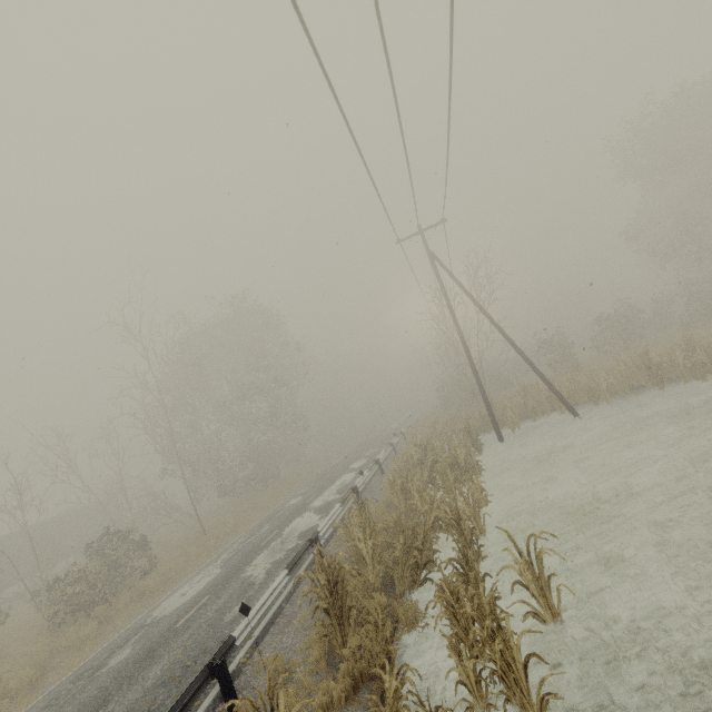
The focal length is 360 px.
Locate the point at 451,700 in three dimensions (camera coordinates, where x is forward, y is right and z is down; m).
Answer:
(5.80, 1.55, 5.61)

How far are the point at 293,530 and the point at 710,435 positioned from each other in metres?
15.6

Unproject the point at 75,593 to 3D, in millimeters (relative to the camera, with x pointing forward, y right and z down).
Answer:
(15992, -12619, 10670)

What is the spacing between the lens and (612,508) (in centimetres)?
918

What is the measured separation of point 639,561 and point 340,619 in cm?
600

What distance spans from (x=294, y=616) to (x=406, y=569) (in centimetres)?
328

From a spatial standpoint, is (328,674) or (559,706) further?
(328,674)

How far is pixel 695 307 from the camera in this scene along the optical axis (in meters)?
25.7

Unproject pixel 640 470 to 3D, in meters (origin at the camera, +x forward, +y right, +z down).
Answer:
(10.48, 8.36, 3.36)

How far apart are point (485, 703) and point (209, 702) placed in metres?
5.41

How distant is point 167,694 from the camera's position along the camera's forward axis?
764cm

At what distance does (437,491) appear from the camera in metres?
10.7

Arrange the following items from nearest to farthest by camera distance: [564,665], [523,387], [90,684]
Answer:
[564,665], [90,684], [523,387]

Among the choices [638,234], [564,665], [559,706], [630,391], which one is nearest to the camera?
[559,706]

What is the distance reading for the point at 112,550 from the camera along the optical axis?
17.9 meters

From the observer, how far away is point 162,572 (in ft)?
59.0

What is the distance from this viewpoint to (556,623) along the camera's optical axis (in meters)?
6.07

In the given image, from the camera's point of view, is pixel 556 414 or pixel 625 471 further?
pixel 556 414

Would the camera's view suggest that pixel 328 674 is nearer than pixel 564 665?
No

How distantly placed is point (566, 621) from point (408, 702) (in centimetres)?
312
